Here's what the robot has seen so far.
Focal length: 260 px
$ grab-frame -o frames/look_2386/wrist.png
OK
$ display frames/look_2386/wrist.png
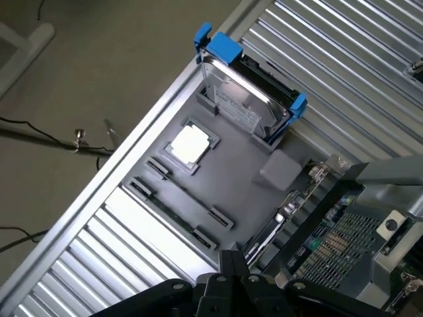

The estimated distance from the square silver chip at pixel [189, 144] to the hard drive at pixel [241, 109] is 10.1 cm.
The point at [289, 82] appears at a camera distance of 37.8 cm.
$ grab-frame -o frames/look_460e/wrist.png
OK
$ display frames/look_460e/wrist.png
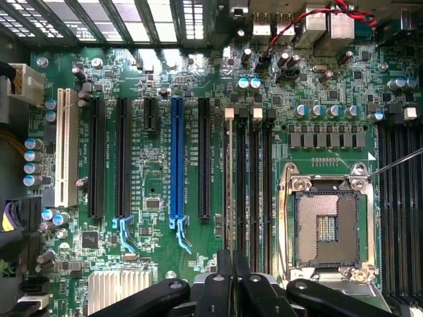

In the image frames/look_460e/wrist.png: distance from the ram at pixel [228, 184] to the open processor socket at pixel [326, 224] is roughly 8.3 cm
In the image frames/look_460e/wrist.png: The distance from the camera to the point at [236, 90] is 20.7 cm.
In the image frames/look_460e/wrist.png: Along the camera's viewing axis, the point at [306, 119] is 20.7 cm out.
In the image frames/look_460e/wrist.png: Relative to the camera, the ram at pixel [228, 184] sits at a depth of 20.1 cm.
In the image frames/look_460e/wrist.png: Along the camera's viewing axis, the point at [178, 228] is 18.6 cm out.
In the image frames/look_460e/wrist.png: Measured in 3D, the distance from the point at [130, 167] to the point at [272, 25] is 15.4 cm.
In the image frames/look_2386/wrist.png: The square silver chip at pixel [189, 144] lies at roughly 35.7 cm from the camera.
